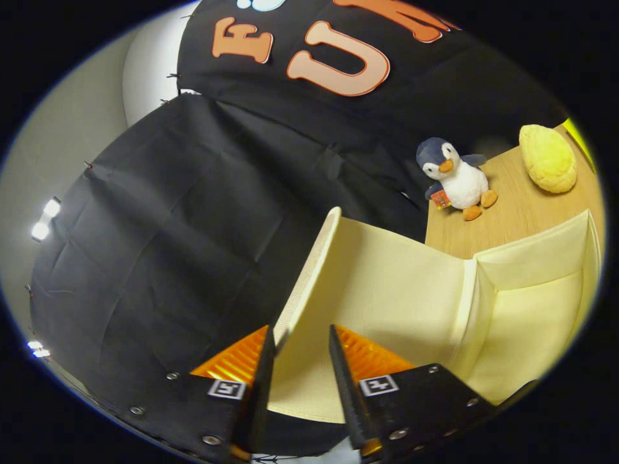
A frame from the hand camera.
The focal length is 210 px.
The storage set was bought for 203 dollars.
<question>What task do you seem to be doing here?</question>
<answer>You seem to be handling a cream storage box, perhaps to put the soft toys near it inside.</answer>
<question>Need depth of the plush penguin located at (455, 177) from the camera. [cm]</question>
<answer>The plush penguin located at (455, 177) sits about 37.5cm away.</answer>
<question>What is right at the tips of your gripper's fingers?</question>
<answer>A cream-colored bin or box</answer>
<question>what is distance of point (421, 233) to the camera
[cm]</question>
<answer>The depth is 95.1cm.</answer>
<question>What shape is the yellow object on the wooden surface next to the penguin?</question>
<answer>It is a rounded, roughly oval shape.</answer>
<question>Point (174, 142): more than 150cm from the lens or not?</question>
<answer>Nope</answer>
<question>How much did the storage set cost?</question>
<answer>203 dollars</answer>
